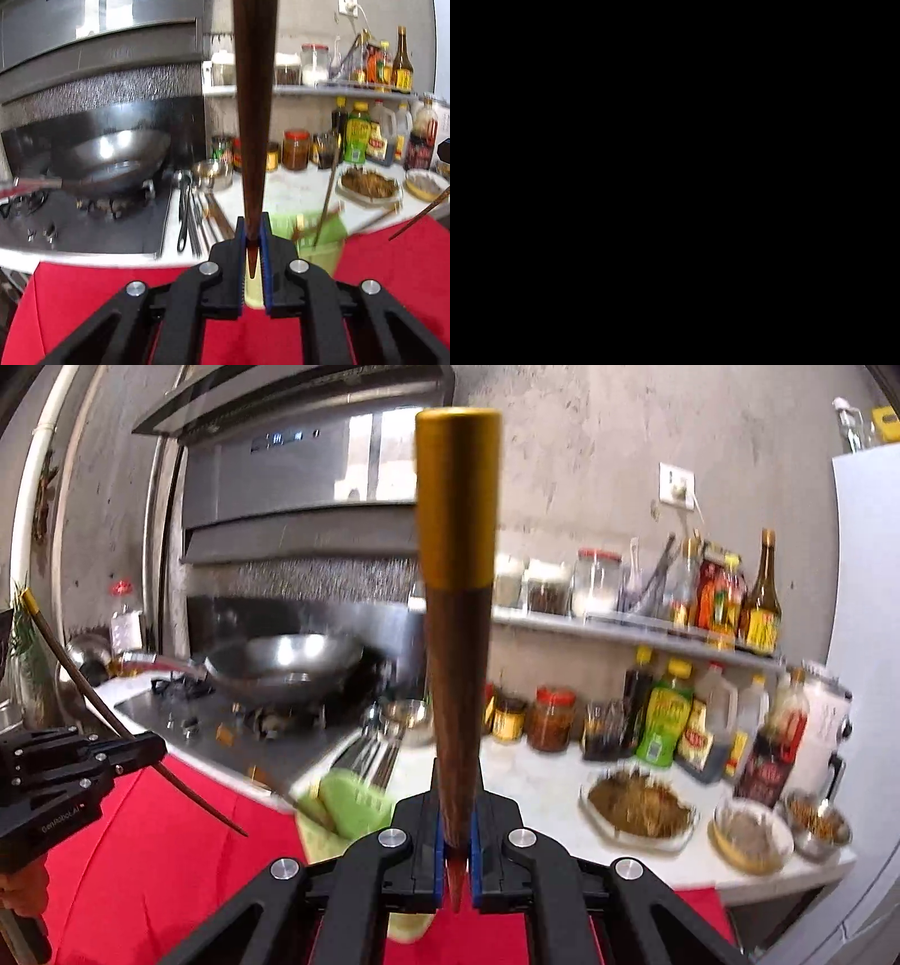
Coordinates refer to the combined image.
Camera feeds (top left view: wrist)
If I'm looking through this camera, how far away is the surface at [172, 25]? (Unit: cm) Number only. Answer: 55.9
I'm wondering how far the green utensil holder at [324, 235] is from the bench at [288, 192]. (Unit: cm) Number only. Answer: 32.3
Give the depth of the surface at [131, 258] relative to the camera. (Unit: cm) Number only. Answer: 43.1
